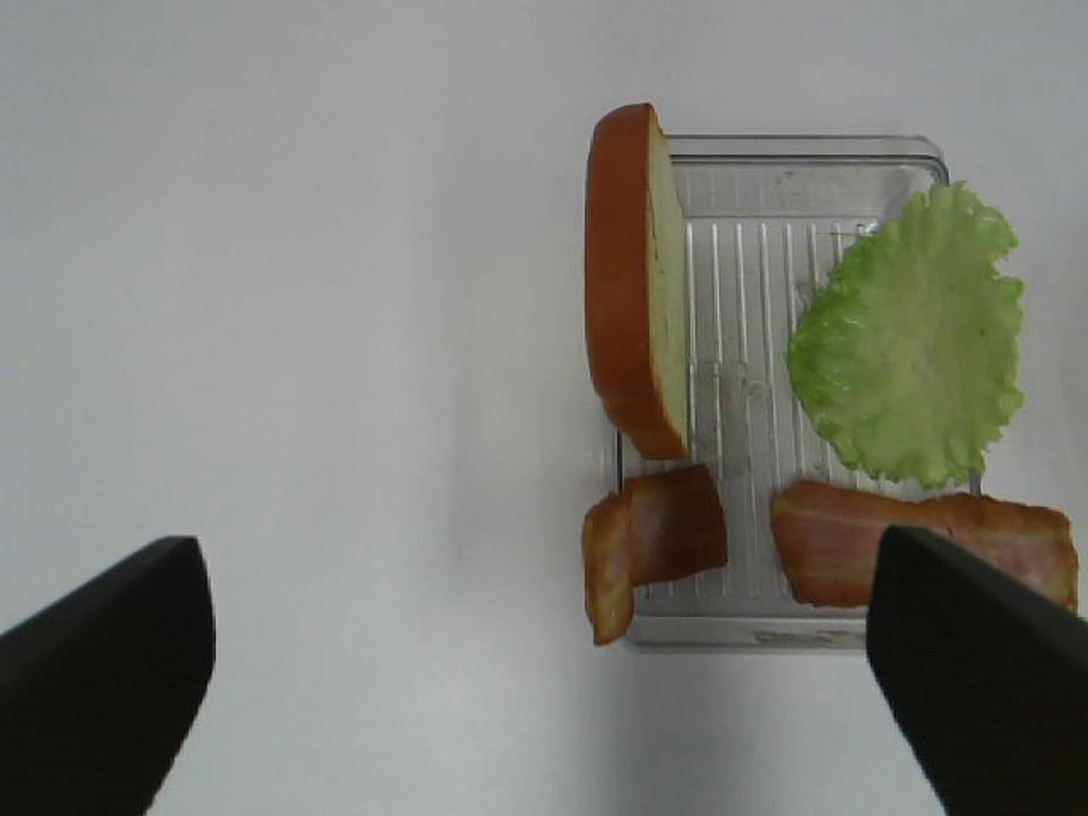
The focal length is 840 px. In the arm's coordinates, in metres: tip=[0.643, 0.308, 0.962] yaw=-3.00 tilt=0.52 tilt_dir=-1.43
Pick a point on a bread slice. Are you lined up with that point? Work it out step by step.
Bread slice: at (636, 247)
Spot straight below the gripper: (526, 535)
Gap right in the image ≈ 0.028 m
Gap up in the image ≈ 0.085 m
Image right, in the arm's axes = (cos(yaw), sin(yaw)) = (cos(-3.00), sin(-3.00)) = (-0.990, -0.141)
Image up, in the arm's axes = (-sin(yaw), cos(yaw)) = (0.141, -0.990)
Move = gap right × image right + gap up × image up = 0.028 × (-0.990, -0.141) + 0.085 × (0.141, -0.990) = (-0.016, -0.088) m
Target = tip + move = (0.643, 0.308) + (-0.016, -0.088) = (0.627, 0.220) m
Length of the move = √((-0.016)² + (-0.088)²) = 0.089 m
Lined up (within 0.02 m)? 0.089 ≥ 0.02, so no
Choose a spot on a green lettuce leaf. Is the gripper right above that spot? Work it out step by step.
Green lettuce leaf: at (905, 344)
Spot straight below the gripper: (526, 535)
Gap right in the image ≈ 0.151 m
Gap up in the image ≈ 0.080 m
Image right, in the arm's axes = (cos(yaw), sin(yaw)) = (cos(-3.00), sin(-3.00)) = (-0.990, -0.141)
Image up, in the arm's axes = (-sin(yaw), cos(yaw)) = (0.141, -0.990)
Move = gap right × image right + gap up × image up = 0.151 × (-0.990, -0.141) + 0.080 × (0.141, -0.990) = (-0.138, -0.100) m
Target = tip + move = (0.643, 0.308) + (-0.138, -0.100) = (0.505, 0.208) m
Length of the move = √((-0.138)² + (-0.100)²) = 0.170 m
Lined up (within 0.02 m)? 0.170 ≥ 0.02, so no
